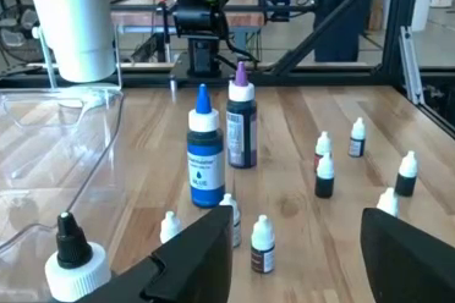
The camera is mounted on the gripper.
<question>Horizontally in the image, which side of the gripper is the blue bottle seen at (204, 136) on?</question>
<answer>left</answer>
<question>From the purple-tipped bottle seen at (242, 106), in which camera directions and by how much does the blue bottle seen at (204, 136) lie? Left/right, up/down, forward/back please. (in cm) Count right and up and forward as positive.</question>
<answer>(-3.0, -3.6, -7.3)</answer>
